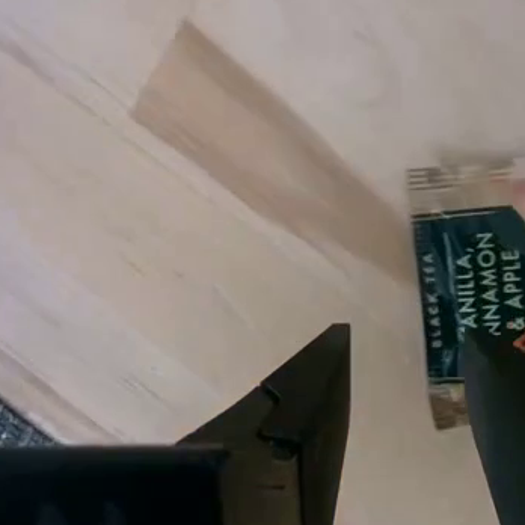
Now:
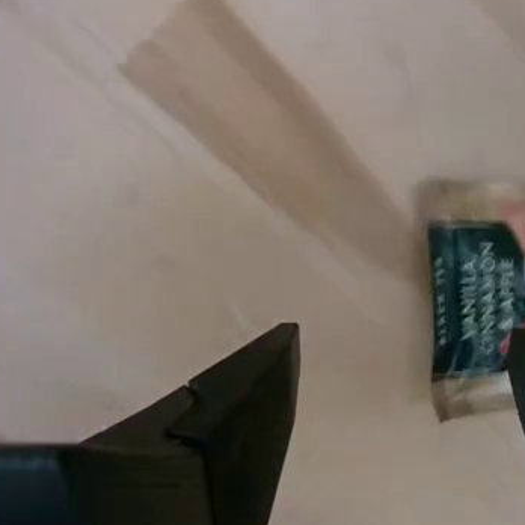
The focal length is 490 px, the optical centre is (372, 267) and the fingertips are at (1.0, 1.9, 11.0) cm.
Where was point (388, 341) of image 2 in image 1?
[385, 344]
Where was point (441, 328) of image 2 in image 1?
[434, 330]
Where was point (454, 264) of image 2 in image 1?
[446, 260]
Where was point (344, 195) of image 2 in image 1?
[329, 196]
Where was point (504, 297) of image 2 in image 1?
[510, 295]
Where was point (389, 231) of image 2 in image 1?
[381, 228]
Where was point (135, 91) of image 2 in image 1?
[145, 132]
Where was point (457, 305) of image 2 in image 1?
[452, 305]
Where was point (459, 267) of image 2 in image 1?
[451, 263]
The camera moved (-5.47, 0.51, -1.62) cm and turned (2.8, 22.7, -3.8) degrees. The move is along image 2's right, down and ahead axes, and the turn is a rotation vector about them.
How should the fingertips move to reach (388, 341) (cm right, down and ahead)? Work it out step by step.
Same point in image 1: (385, 344)
Lens distortion: small
Without the rotation = (385, 344) rotated by (-2.8, -22.7, 3.8) degrees = (175, 370)
Parallax in x = 175 - 388 = -213 px
Pixels from centre = 175 - 372 = -197 px
Depth = (focal length · move right - pixels from centre · move ahead) / parallax = (490 · (-5.47) - (-197) · (-1.62)) / (-213) = (-2680.3 - 319.14) / (-213) = -2999.44 / (-213) = 14.1 cm
Right of the camera = (x - centre x) · depth / focal length = (388 - 372) · 14.1 / 490 = 0.5 cm
Down from the camera = (y - centre y) · depth / focal length = (341 - 267) · 14.1 / 490 = 2.1 cm
Offset = (right, down, depth) - fingertips = (0.5, 2.1, 14.1) - (1.0, 1.9, 11.0) = (-0.5, 0.2, 3.1) cm
Would the fingertips close on that exact spot? no
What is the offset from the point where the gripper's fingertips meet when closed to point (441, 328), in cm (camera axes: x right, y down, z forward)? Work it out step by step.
Same point in image 1: (434, 330)
Lens distortion: small
Without the rotation = (434, 330) rotated by (-2.8, -22.7, 3.8) degrees = (231, 355)
Parallax in x = 231 - 441 = -210 px
Pixels from centre = 231 - 372 = -141 px
Depth = (focal length · move right - pixels from centre · move ahead) / parallax = (490 · (-5.47) - (-141) · (-1.62)) / (-210) = (-2680.3 - 228.42) / (-210) = -2908.72 / (-210) = 13.9 cm
Right of the camera = (x - centre x) · depth / focal length = (441 - 372) · 13.9 / 490 = 2.0 cm
Down from the camera = (y - centre y) · depth / focal length = (328 - 267) · 13.9 / 490 = 1.7 cm
Offset = (right, down, depth) - fingertips = (2.0, 1.7, 13.9) - (1.0, 1.9, 11.0) = (1.0, -0.2, 2.9) cm
Would the fingertips close on that exact spot? no
